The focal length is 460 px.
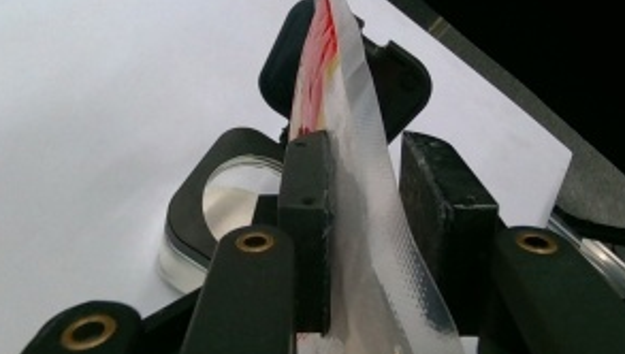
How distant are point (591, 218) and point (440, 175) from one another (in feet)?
5.105

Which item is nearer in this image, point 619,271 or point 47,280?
point 47,280

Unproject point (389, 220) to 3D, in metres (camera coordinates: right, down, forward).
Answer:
(0.014, 0.008, 0.082)

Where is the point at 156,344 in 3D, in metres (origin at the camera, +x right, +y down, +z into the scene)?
(-0.022, 0.024, 0.067)

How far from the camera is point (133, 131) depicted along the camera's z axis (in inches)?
12.20

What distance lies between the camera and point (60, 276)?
0.259m

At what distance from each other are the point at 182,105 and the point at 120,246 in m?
0.109

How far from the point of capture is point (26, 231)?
262 millimetres

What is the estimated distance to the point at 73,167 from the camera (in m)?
0.286

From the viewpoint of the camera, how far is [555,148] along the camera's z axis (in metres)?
0.452

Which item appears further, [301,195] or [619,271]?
[619,271]

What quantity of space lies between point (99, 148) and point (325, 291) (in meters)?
0.258

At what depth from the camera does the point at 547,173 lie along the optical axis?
1.417 ft

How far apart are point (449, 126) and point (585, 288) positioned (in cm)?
36.5

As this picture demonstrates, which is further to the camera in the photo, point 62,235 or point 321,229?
point 62,235

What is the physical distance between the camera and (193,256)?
214 millimetres

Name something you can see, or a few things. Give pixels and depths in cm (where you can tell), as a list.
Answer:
- round black-rimmed container (225,201): 30.7 cm
- clear-edged packet (338,69)

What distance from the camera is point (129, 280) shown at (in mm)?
271
